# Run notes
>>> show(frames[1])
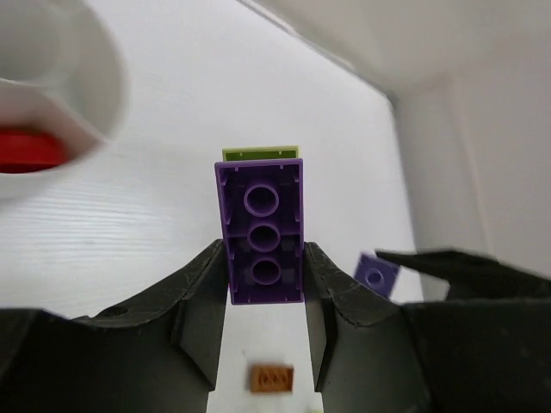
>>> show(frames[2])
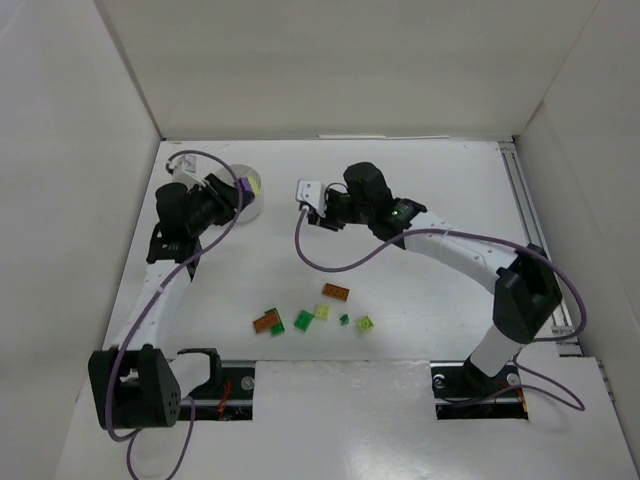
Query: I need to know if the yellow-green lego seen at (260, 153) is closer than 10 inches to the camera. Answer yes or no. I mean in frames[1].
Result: yes
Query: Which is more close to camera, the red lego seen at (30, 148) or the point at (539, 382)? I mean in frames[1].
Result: the point at (539, 382)
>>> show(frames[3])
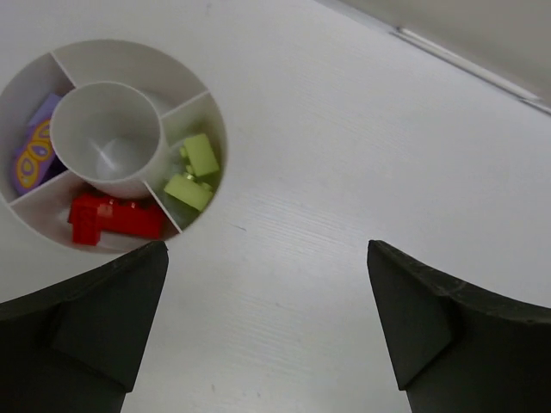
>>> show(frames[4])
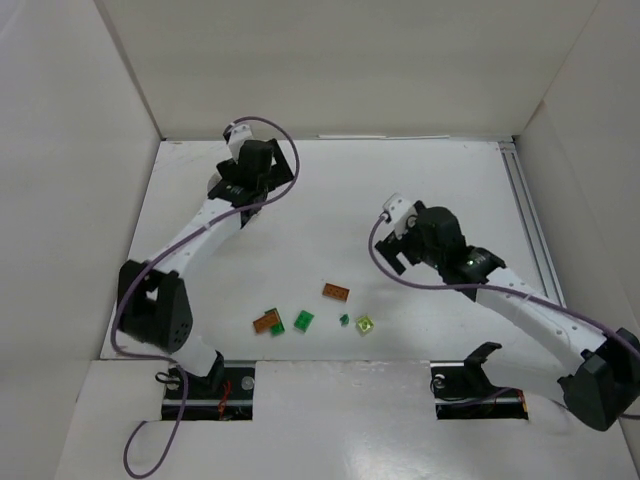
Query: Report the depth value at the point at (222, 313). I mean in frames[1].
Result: about 5.1 inches
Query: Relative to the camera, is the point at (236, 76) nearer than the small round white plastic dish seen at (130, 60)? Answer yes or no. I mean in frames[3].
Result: no
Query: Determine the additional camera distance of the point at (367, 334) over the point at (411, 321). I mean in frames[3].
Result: about 9.8 inches
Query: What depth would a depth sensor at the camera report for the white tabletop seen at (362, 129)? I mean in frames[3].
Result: about 14.8 inches
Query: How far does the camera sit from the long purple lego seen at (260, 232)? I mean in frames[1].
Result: about 5.5 inches
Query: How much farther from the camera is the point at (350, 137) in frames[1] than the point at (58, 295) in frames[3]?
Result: 23.2 inches
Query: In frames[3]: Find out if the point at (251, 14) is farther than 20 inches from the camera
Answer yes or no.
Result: no
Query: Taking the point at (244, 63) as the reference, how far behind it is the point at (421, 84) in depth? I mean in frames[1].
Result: about 15.9 inches
